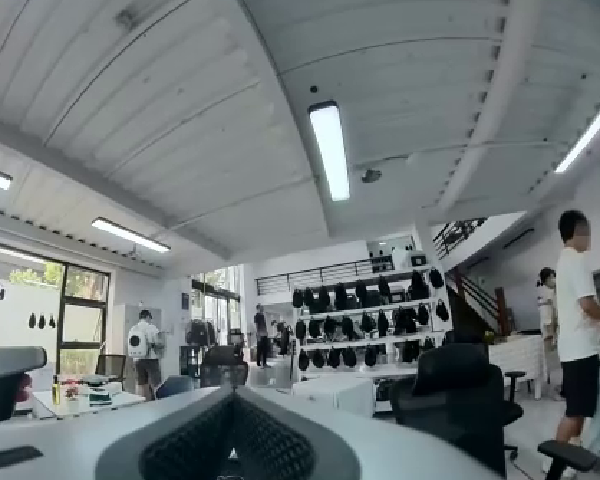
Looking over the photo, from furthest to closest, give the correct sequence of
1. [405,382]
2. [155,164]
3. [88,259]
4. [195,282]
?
1. [195,282]
2. [88,259]
3. [155,164]
4. [405,382]

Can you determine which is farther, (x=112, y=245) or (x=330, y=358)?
(x=112, y=245)

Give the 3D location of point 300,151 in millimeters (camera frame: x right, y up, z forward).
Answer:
(28, 800, 2003)

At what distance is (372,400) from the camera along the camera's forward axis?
1987 millimetres

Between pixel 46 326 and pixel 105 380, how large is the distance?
2.681 meters

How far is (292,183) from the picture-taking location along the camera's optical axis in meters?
2.681

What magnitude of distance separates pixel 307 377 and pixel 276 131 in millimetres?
2903

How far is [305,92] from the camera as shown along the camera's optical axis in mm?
1671

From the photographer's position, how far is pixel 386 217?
381.2 cm

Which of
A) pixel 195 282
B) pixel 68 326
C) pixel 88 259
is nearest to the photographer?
pixel 68 326

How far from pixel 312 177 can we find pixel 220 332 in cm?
522.2

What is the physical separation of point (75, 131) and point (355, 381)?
3656 millimetres

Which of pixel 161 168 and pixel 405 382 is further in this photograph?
pixel 161 168

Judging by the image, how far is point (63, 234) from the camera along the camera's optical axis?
7.688 ft

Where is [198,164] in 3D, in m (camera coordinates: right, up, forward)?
(-0.999, 0.821, 2.083)

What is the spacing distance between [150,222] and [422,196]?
3.914 metres

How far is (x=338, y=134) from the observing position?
5.377ft

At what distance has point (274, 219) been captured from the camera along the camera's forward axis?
3390 millimetres

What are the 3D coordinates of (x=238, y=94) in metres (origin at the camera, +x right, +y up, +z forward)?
(-0.404, 1.155, 1.553)

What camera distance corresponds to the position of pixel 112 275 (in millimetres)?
3347

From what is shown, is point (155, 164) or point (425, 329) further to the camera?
point (425, 329)

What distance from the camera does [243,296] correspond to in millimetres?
6374

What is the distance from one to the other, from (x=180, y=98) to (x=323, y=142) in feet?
3.782
